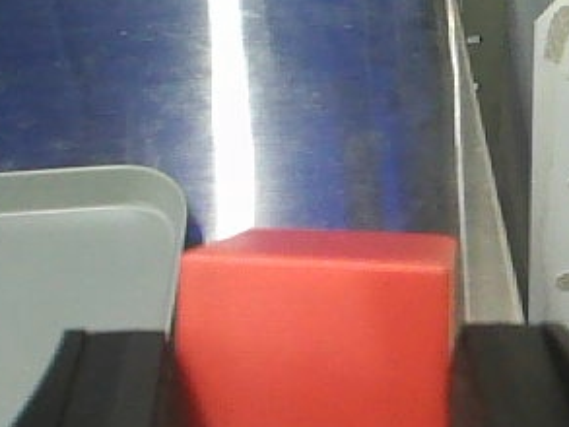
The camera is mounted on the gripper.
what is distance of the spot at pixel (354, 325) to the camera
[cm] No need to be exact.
11 cm.
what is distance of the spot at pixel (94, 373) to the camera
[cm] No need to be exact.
10 cm.
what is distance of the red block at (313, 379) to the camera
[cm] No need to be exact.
11 cm.
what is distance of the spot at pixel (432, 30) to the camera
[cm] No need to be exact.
49 cm.
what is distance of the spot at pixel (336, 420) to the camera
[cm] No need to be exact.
11 cm.
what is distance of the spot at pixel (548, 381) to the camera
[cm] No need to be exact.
10 cm.
